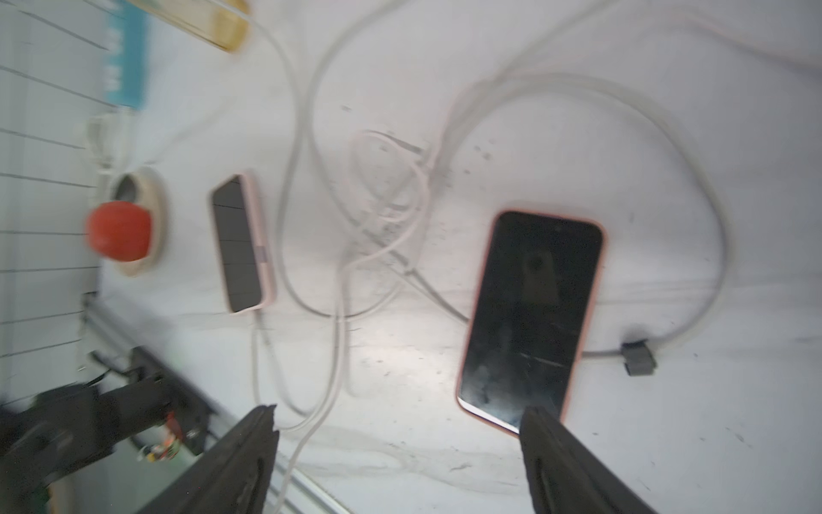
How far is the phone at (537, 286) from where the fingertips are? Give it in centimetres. 15.4cm.
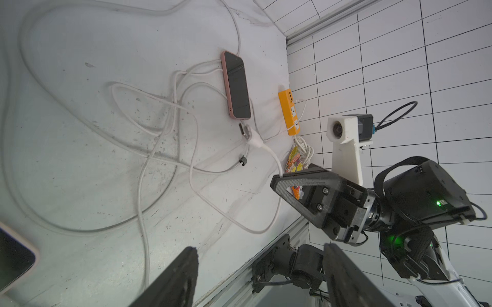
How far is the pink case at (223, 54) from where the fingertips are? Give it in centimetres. 40.7cm.
